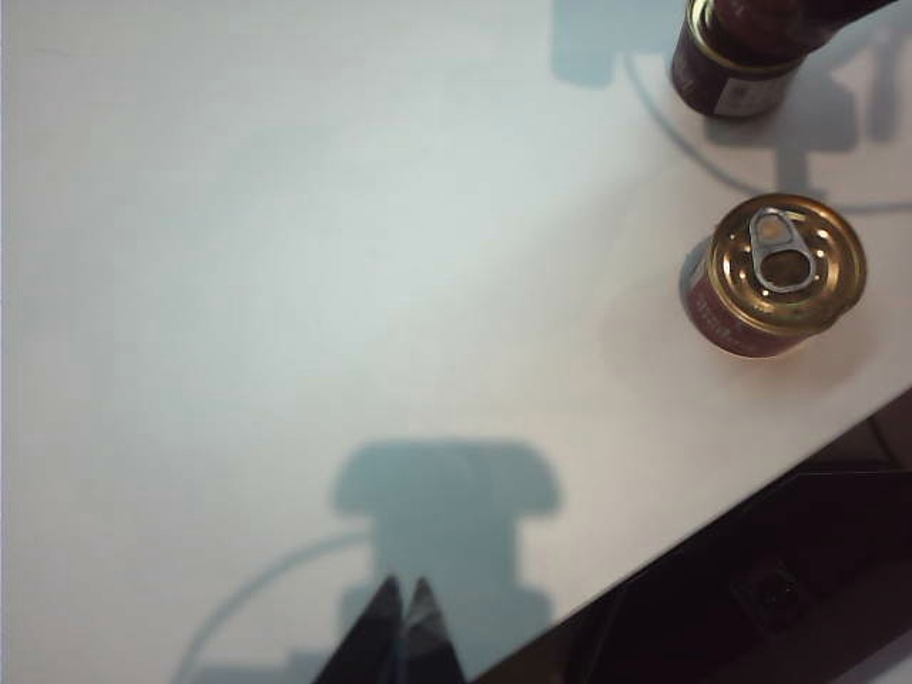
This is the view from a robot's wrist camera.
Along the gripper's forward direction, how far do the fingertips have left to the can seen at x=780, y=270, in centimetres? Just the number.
15

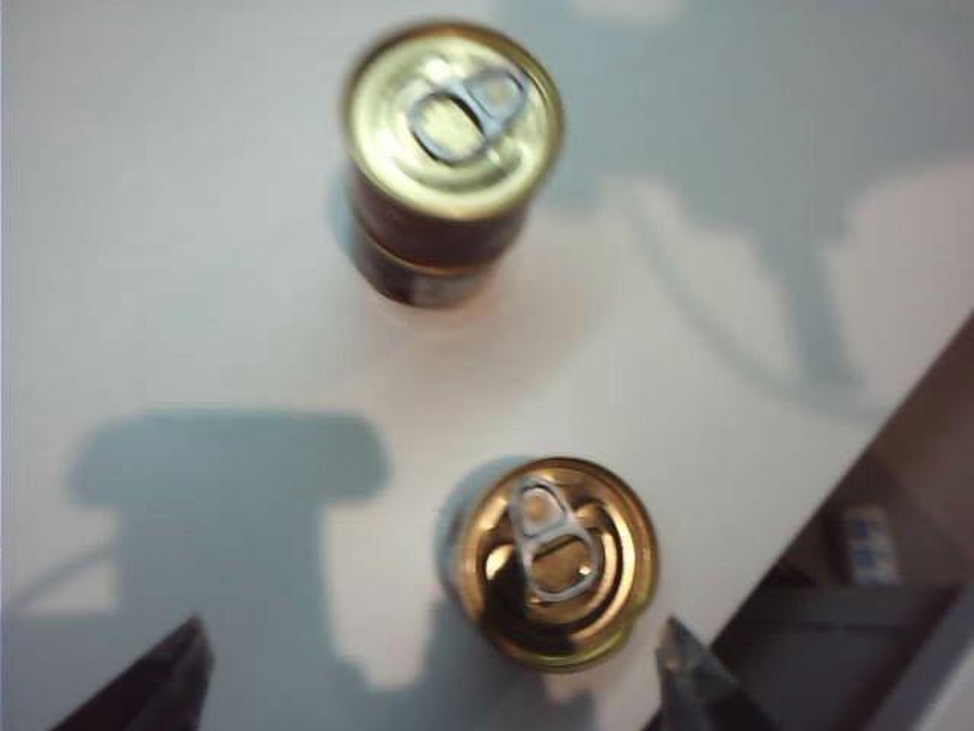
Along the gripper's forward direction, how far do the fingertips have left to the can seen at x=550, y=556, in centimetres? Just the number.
7

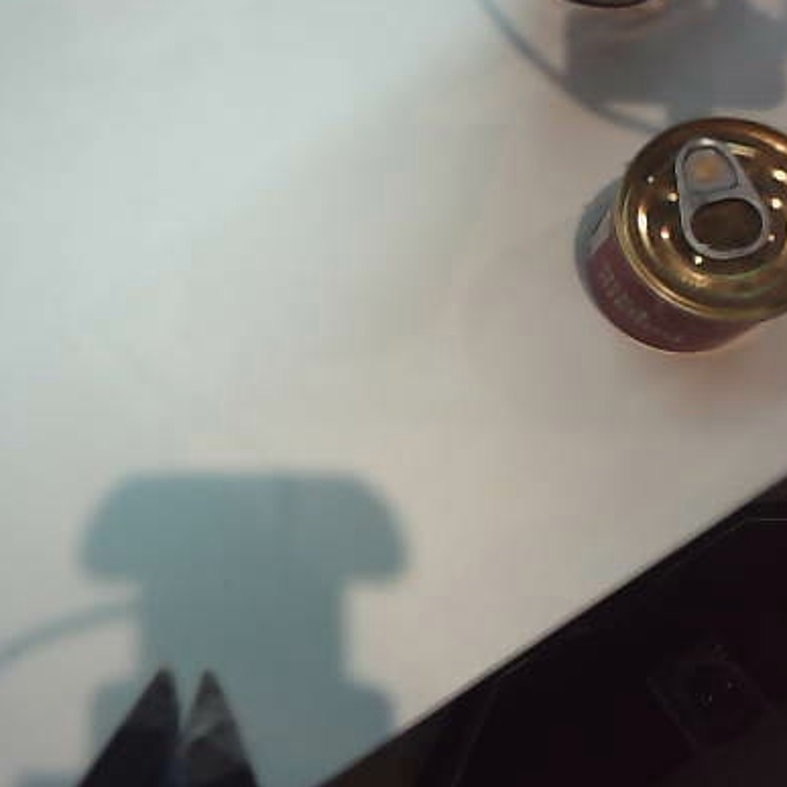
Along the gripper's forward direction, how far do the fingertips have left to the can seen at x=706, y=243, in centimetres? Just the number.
15

